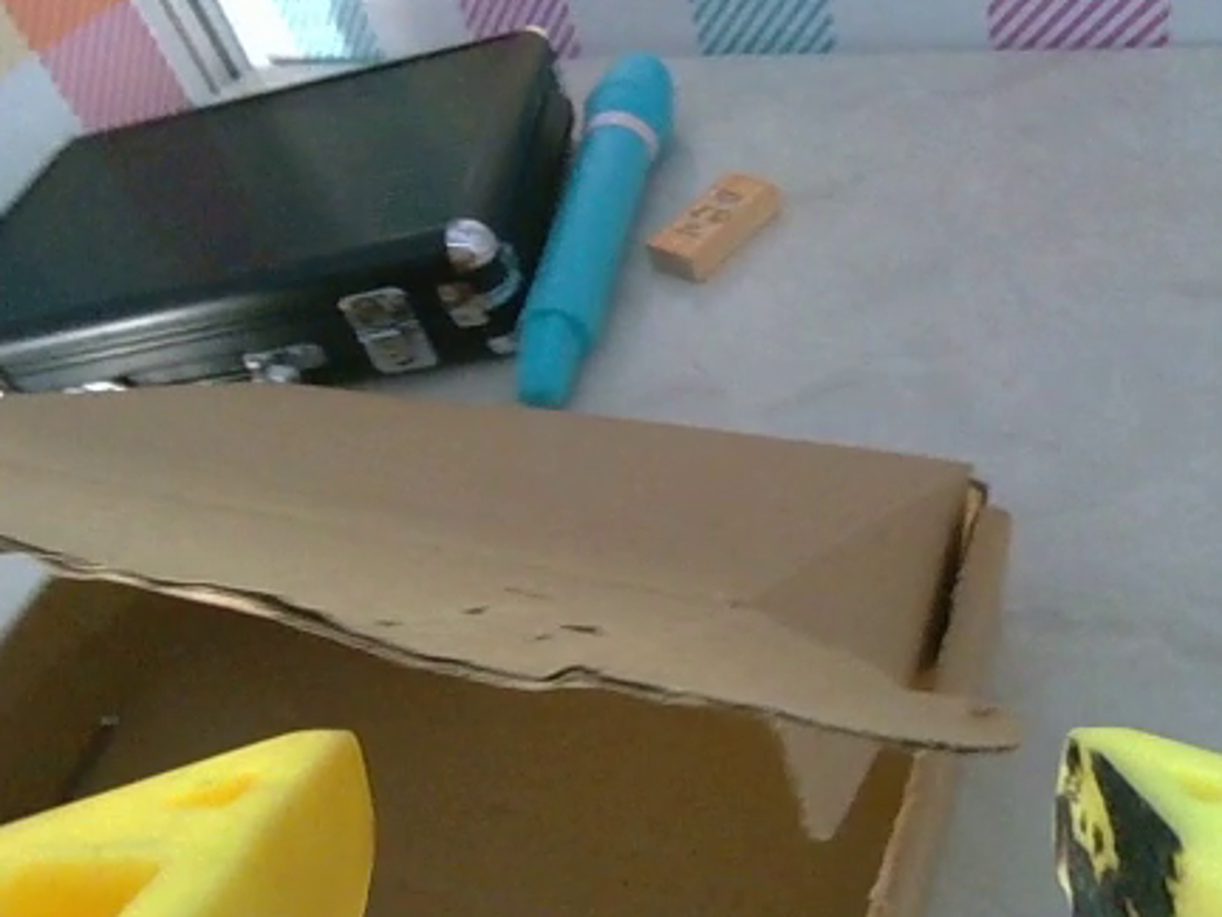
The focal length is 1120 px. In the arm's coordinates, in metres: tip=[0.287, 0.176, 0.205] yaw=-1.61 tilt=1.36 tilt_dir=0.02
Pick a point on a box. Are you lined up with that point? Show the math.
Box: pixel (623, 853)
Going straight down, the gripper lands: below the image
Gap right in the image ≈ -0.070 m
Gap up in the image ≈ 0.098 m
Image right, in the arm's axes = (cos(yaw), sin(yaw)) = (cos(-1.61), sin(-1.61)) = (-0.039, -0.999)
Image up, in the arm's axes = (-sin(yaw), cos(yaw)) = (0.999, -0.039)
Move = gap right * image right + gap up * image up = -0.070 * (-0.039, -0.999) + 0.098 * (0.999, -0.039) = (0.101, 0.066) m
Goal = tip + move = (0.287, 0.176) + (0.101, 0.066) = (0.388, 0.242) m
Length of the move = sqrt(0.101^2 + 0.066^2) = 0.121 m
Lined up (within 0.02 m)? 0.121 >= 0.02, so no
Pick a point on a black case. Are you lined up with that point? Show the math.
Black case: pixel (340, 230)
Going straight down, the gripper lands: below the image
Gap right in the image ≈ -0.185 m
Gap up in the image ≈ 0.345 m
Image right, in the arm's axes = (cos(yaw), sin(yaw)) = (cos(-1.61), sin(-1.61)) = (-0.039, -0.999)
Image up, in the arm's axes = (-sin(yaw), cos(yaw)) = (0.999, -0.039)
Move = gap right * image right + gap up * image up = -0.185 * (-0.039, -0.999) + 0.345 * (0.999, -0.039) = (0.352, 0.171) m
Goal = tip + move = (0.287, 0.176) + (0.352, 0.171) = (0.639, 0.347) m
Length of the move = sqrt(0.352^2 + 0.171^2) = 0.391 m
Lined up (within 0.02 m)? 0.391 >= 0.02, so no
